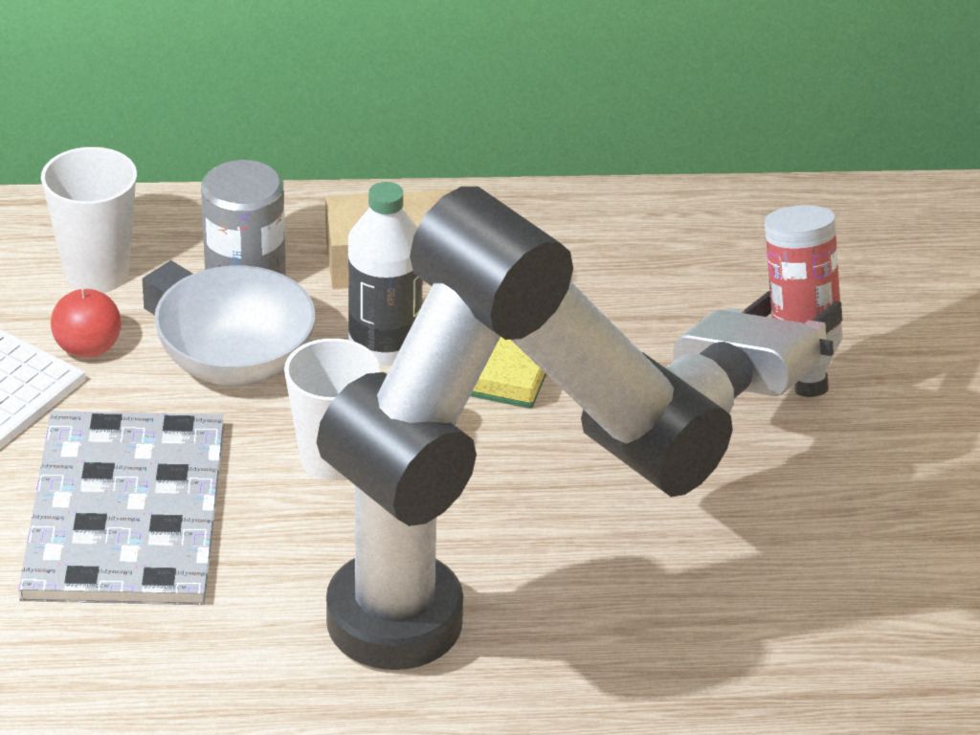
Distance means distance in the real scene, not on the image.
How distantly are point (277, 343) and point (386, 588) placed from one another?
0.392 m

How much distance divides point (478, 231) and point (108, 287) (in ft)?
1.988

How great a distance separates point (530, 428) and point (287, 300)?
0.255 meters

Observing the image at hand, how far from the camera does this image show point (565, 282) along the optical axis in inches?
83.08

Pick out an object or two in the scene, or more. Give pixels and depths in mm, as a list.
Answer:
- bottle (383, 275): 2449 mm

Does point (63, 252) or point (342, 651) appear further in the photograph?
point (63, 252)

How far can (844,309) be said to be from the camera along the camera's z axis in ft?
8.510

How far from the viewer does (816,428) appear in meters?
2.468

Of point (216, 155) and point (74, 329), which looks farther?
point (216, 155)

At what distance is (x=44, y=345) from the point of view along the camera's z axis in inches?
99.30

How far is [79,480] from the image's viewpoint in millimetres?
2369

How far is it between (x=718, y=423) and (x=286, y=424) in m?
0.407

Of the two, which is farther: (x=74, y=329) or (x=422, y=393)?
(x=74, y=329)

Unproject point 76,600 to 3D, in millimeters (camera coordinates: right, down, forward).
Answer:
(-333, 188, 2280)

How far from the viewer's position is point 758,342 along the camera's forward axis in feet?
7.720

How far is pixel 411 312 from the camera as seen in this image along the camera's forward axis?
2488 mm

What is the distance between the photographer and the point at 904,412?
2.486 m

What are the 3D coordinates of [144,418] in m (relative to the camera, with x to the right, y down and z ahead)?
(-0.297, 0.044, 2.431)
